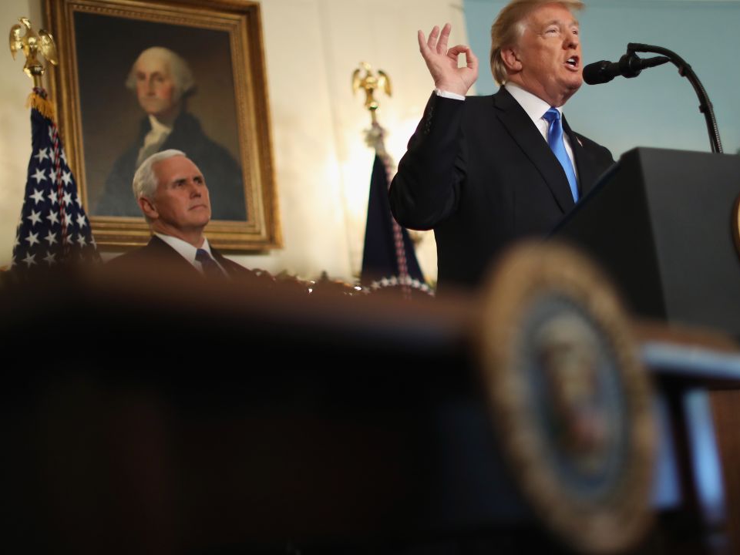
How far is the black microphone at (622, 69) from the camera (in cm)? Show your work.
Edge pixels: (583, 76), (669, 59)
Physical size across the line of sight ≈ 19.0 cm
Apparent size = √((669 − 583)² + (76 − 59)²) = 88 px
Focal length ≈ 1010 px
Depth = focal length × physical size / apparent size = 1010 × 19.0 / 88 = 218.1 cm
